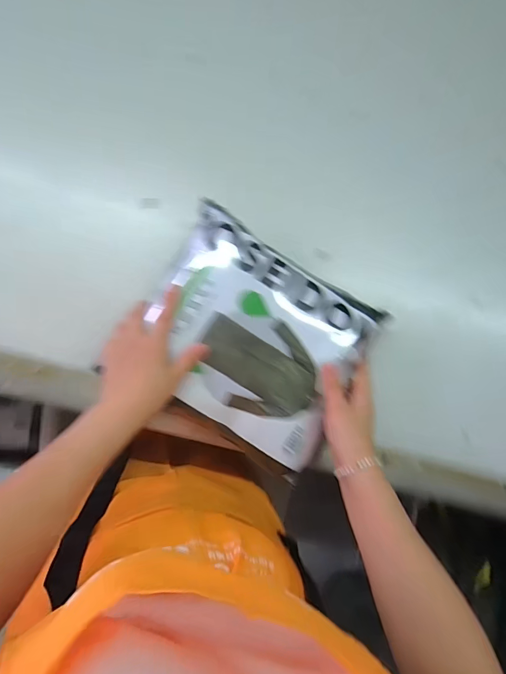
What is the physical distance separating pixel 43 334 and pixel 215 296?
35.6 centimetres

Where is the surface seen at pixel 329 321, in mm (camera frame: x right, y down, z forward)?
(91, -19, 435)

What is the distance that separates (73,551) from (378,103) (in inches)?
49.73

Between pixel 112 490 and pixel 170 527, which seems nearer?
pixel 170 527

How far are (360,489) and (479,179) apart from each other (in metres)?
0.905

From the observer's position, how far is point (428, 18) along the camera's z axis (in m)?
0.928

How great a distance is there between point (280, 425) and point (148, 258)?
0.453m

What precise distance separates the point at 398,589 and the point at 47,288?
62.7cm

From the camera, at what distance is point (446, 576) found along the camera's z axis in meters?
0.336

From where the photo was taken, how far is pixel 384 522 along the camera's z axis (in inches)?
14.12

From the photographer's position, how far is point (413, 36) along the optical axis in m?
0.971

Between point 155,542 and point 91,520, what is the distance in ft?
0.381

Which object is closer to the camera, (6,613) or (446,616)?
(6,613)

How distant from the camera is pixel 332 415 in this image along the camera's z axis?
40.6 centimetres

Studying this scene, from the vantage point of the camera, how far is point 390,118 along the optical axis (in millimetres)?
1057

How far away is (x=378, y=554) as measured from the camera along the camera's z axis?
1.164ft

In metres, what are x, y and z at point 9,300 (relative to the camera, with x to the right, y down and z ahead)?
(-0.375, -0.057, 0.562)

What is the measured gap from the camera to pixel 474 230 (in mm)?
914

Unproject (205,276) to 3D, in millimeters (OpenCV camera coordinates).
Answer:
(-54, -69, 413)

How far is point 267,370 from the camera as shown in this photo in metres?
0.415

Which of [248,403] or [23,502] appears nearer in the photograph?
[23,502]

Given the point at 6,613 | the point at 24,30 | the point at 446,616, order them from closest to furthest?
the point at 6,613
the point at 446,616
the point at 24,30

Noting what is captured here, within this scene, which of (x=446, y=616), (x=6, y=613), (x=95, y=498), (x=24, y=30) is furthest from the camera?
(x=24, y=30)
